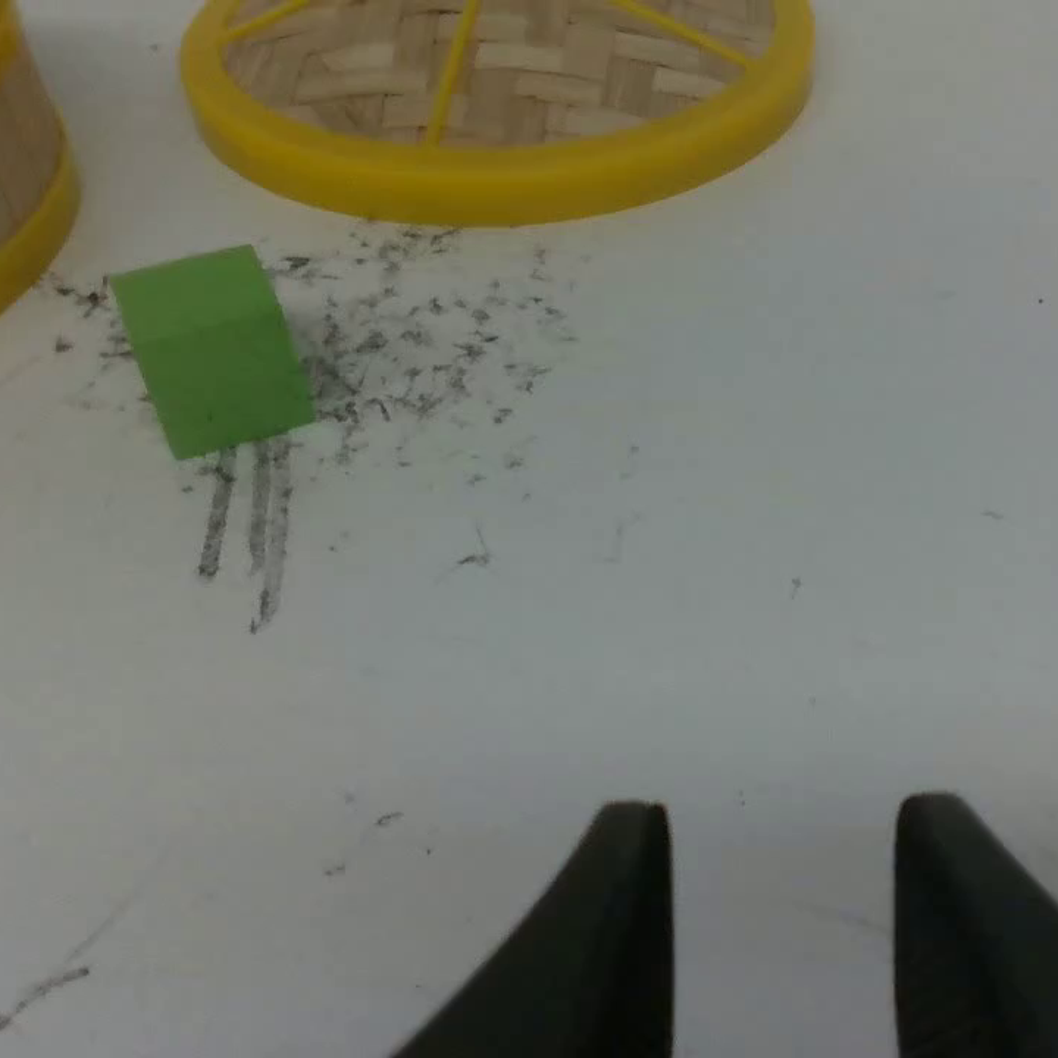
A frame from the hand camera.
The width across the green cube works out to 3.5 cm.
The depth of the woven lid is 38.9 cm.
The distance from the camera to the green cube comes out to 30.8 cm.
